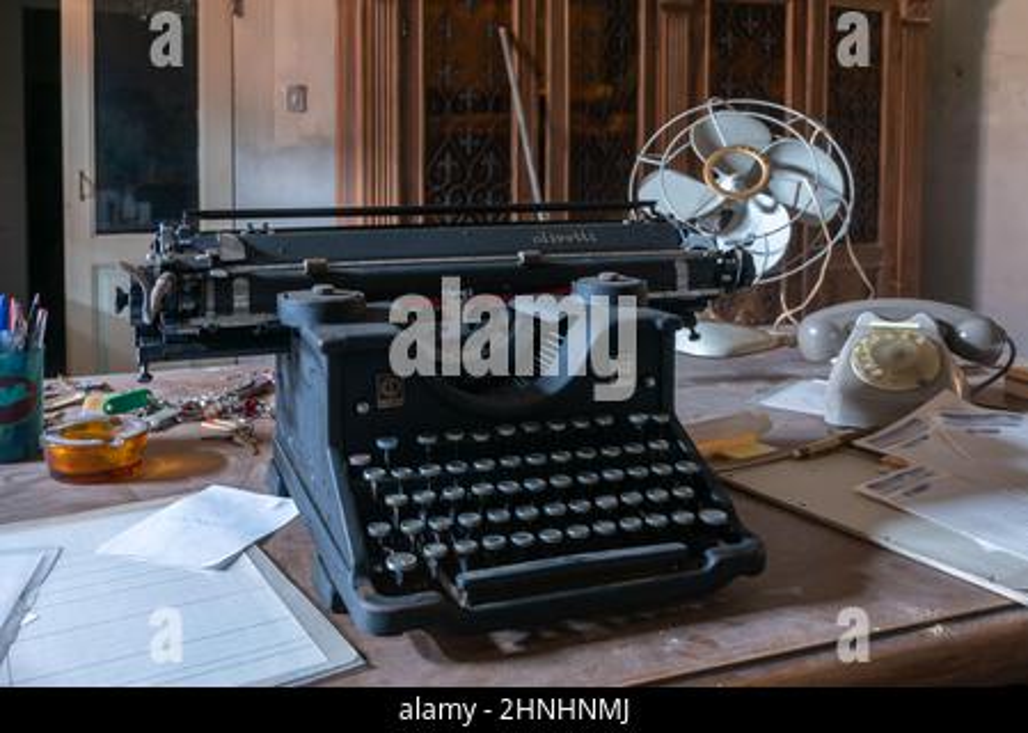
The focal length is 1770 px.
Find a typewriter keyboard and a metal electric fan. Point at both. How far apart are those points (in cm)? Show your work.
Typewriter keyboard: at (536, 507), depth ~ 135.6 cm
Metal electric fan: at (749, 195), depth ~ 235.3 cm
Difference across the image ~ 44.7 cm
Depth difference = 235.3 - 135.6 = 99.7 cm
Straight-line distance = sqrt(difference across the image**2 + depth difference**2) = sqrt(44.7**2 + 99.7**2) = 109.3 cm
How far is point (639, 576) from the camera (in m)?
1.32
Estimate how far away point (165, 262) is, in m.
1.53
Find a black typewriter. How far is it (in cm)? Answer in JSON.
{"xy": [461, 436], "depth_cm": 139.0}
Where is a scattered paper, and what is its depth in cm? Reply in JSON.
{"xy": [204, 530], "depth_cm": 145.9}
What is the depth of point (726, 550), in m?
1.34
